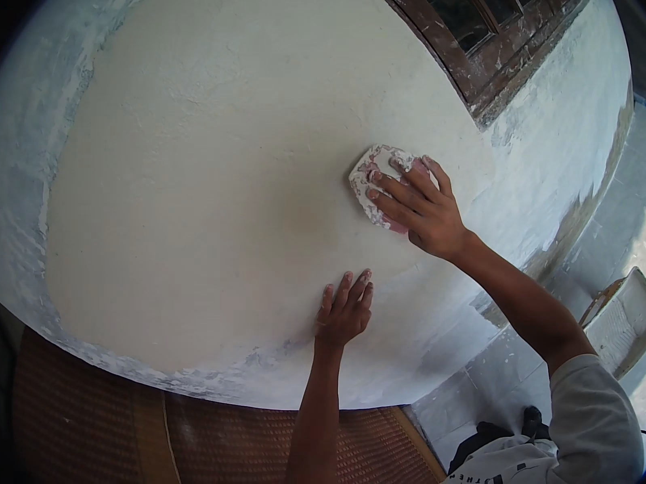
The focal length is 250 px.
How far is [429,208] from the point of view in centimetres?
27.2

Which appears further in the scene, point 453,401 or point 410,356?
point 453,401

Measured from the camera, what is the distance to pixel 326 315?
1.398 ft

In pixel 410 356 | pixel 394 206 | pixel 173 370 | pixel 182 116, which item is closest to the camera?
pixel 182 116

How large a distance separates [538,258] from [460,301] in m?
0.440

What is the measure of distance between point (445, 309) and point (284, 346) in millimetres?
442

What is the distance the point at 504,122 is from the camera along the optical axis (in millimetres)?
308

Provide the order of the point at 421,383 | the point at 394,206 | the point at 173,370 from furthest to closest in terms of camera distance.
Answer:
the point at 421,383
the point at 173,370
the point at 394,206

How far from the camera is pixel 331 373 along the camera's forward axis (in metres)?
0.402

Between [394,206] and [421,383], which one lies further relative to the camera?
[421,383]

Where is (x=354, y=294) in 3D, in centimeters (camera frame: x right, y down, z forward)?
(5.4, 9.1, 42.4)

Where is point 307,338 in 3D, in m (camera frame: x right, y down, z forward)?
(-0.033, 0.198, 0.482)

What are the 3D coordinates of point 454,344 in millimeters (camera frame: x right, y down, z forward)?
(503, 394, 800)

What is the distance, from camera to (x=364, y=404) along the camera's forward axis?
36.01 inches

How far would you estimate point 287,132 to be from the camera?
258mm

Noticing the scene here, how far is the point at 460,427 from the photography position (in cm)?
88.7

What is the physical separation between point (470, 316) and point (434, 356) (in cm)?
22.2

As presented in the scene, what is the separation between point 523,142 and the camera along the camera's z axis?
34.6 centimetres

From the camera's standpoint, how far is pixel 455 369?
106.4 centimetres

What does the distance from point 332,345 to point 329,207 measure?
0.252m

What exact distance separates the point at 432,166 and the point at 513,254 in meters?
0.536

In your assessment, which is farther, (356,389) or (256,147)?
(356,389)

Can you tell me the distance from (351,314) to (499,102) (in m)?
0.475
